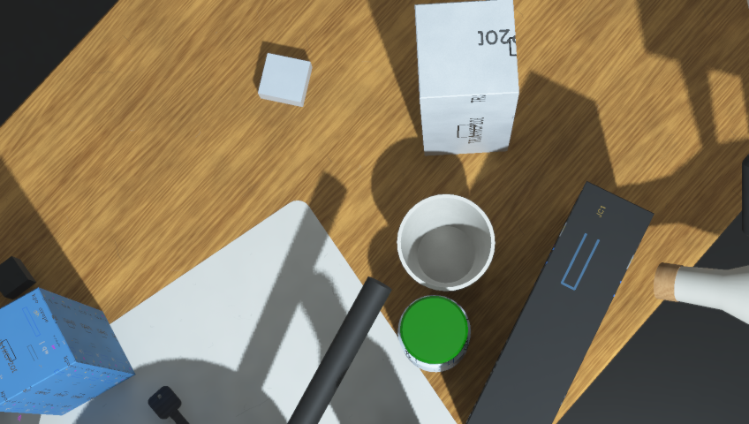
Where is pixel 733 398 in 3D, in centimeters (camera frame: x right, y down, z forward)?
(52.8, 27.5, 210.4)

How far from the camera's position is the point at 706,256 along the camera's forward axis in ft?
7.016

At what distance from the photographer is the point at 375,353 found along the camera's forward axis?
4.155ft

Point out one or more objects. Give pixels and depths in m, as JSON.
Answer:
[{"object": "cup", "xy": [446, 242], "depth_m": 1.275}, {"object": "jar", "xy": [434, 333], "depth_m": 1.166}]

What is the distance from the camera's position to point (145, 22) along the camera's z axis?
1.326 meters

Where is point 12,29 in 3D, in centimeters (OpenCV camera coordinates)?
(-56.9, -28.7, 225.0)

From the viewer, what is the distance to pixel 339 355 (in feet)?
3.722

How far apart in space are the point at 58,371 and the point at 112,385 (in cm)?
19.5

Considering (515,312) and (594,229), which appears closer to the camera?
(594,229)

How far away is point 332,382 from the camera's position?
113.7 cm

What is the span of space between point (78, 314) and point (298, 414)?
0.200 meters

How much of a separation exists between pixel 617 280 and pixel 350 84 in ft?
1.090

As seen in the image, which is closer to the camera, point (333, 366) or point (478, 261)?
point (333, 366)

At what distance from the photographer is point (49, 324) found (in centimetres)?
107.6

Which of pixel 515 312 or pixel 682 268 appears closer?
pixel 682 268

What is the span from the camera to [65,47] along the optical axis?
2.241 metres

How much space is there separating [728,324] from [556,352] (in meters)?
1.084

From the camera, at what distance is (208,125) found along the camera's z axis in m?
1.307
